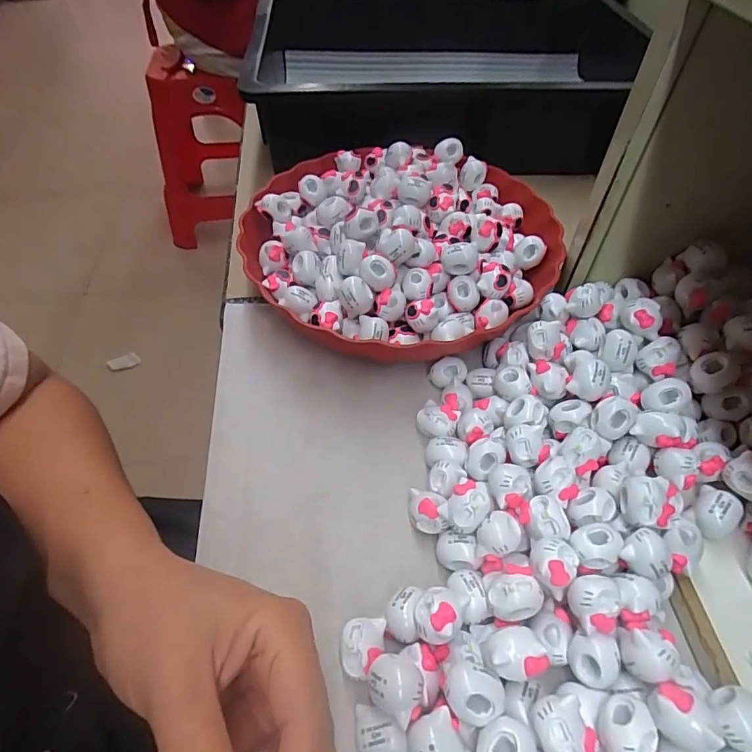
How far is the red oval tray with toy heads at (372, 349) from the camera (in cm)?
38.2
